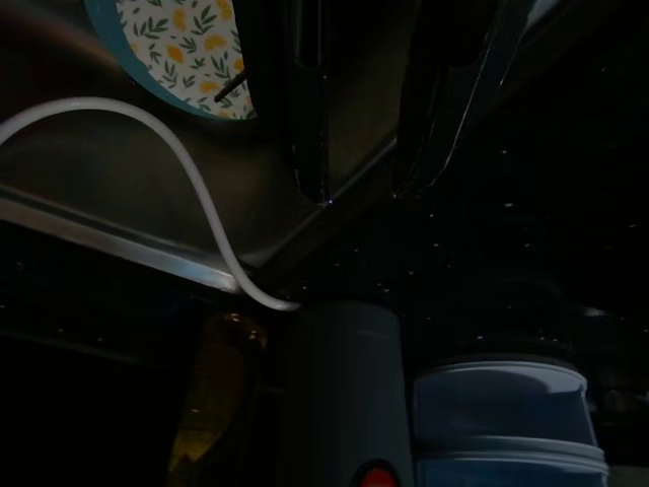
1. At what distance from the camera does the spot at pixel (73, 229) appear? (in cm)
approximately 36.3 cm
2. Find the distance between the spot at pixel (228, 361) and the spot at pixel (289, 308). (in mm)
approximately 101 mm
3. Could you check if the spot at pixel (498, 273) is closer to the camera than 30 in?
yes
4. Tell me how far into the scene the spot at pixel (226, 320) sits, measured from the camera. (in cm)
approximately 45.3 cm
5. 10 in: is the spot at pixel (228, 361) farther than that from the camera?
yes
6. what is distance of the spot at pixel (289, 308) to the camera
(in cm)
approximately 41.2 cm
